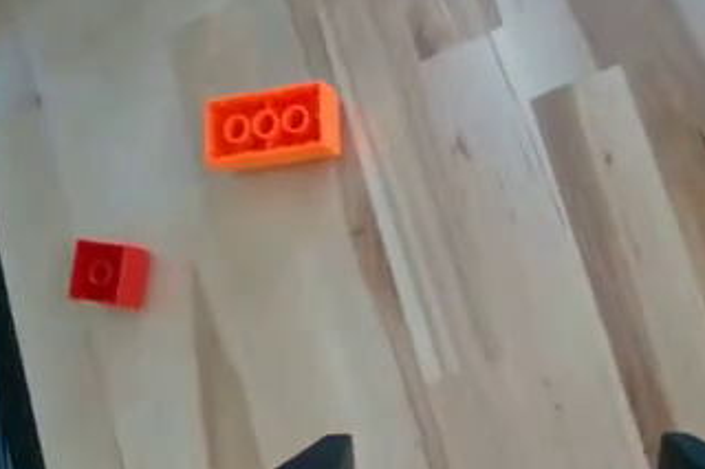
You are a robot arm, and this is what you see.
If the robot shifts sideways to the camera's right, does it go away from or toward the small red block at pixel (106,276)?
Away from
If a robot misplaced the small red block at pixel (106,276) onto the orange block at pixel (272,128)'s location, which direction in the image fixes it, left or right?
Left
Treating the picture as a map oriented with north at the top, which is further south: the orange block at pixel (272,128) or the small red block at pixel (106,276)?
The small red block
